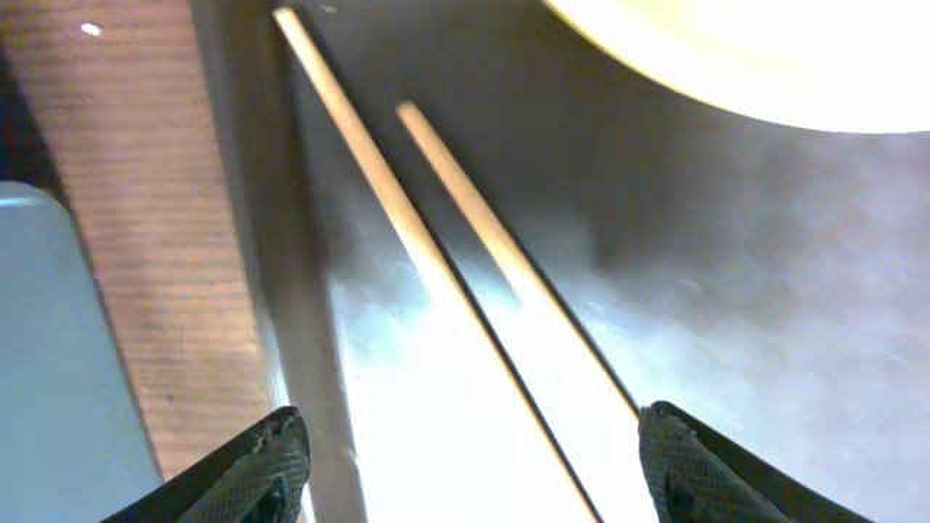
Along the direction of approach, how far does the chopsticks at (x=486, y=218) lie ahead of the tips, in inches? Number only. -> 2
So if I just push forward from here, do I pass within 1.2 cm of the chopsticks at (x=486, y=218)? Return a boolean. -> False
